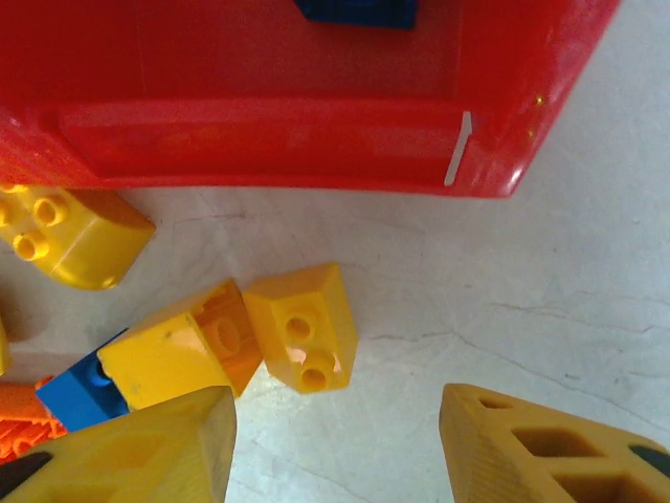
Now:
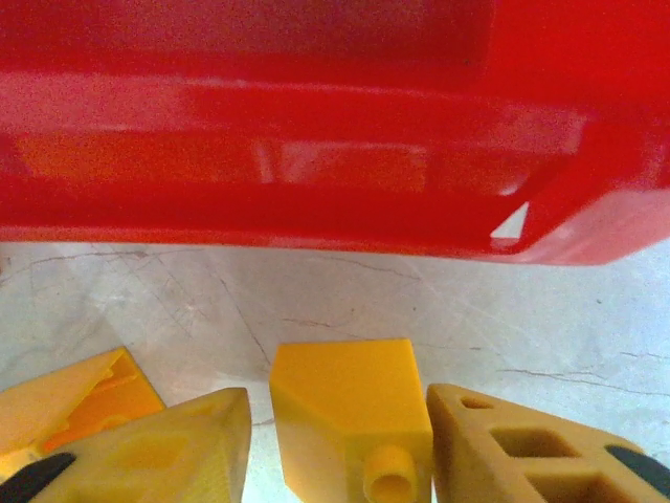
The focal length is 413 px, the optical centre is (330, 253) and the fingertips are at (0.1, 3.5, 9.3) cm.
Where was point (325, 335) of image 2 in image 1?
[360, 273]
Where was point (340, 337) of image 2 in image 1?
[372, 276]
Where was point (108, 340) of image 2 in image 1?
[217, 276]
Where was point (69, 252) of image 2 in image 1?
[198, 215]
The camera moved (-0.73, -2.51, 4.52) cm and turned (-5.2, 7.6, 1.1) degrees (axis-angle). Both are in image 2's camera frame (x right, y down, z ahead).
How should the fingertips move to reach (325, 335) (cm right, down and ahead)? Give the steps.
In image 1: (360, 273)
Lens distortion: small
With the camera's turn undone = (360, 273) rotated by (5.2, -7.6, -1.1) degrees = (305, 235)
Shift in y = 235 - 335 = -100 px
Pixels from centre = 235 - 253 = -18 px
Depth = (focal length · move down - pixels from centre · move ahead) / shift = (413 · (-2.51) - (-18) · 4.52) / (-100) = (-1036.63 - (-81.36)) / (-100) = -955.27 / (-100) = 9.6 cm
Right of the camera = (x - centre x) · depth / focal length = (325 - 330) · 9.6 / 413 = -0.1 cm
Down from the camera = (y - centre y) · depth / focal length = (335 - 253) · 9.6 / 413 = 1.9 cm
From the fingertips = (right, down, depth) - fingertips = (-0.1, 1.9, 9.6) - (0.1, 3.5, 9.3) = (-0.2, -1.6, 0.3) cm
Between the fingers? maybe
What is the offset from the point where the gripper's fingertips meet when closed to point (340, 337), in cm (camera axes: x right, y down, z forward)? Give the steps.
In image 1: (372, 276)
Lens distortion: small
With the camera's turn undone = (372, 276) rotated by (5.2, -7.6, -1.1) degrees = (317, 238)
Shift in y = 238 - 337 = -99 px
Pixels from centre = 238 - 253 = -15 px
Depth = (focal length · move down - pixels from centre · move ahead) / shift = (413 · (-2.51) - (-15) · 4.52) / (-99) = (-1036.63 - (-67.8)) / (-99) = -968.83 / (-99) = 9.8 cm
Right of the camera = (x - centre x) · depth / focal length = (340 - 330) · 9.8 / 413 = 0.2 cm
Down from the camera = (y - centre y) · depth / focal length = (337 - 253) · 9.8 / 413 = 2.0 cm
From the fingertips = (right, down, depth) - fingertips = (0.2, 2.0, 9.8) - (0.1, 3.5, 9.3) = (0.1, -1.5, 0.5) cm
Between the fingers? maybe
